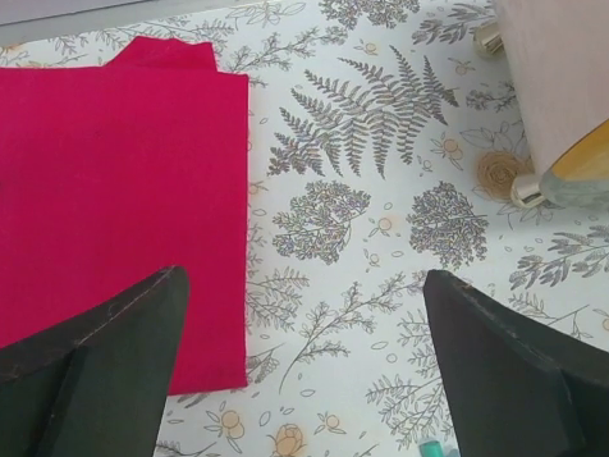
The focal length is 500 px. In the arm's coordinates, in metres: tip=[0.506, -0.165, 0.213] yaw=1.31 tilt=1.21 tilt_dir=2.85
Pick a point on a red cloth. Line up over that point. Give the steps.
Red cloth: pixel (62, 183)
Where the gripper would land: (279, 340)
Gap right in the picture ≈ -0.144 m
Gap up in the picture ≈ 0.095 m
Picture right, in the arm's axes = (cos(yaw), sin(yaw)) = (cos(1.31), sin(1.31)) = (0.258, 0.966)
Picture up, in the arm's axes = (-sin(yaw), cos(yaw)) = (-0.966, 0.258)
Move = gap right × picture right + gap up × picture up = -0.144 × (0.258, 0.966) + 0.095 × (-0.966, 0.258) = (-0.129, -0.115) m
Target = tip + move = (0.506, -0.165) + (-0.129, -0.115) = (0.377, -0.280) m
Length of the move = √((-0.129)² + (-0.115)²) = 0.173 m
Lined up already (within 0.02 m)? 0.173 ≥ 0.02, so no
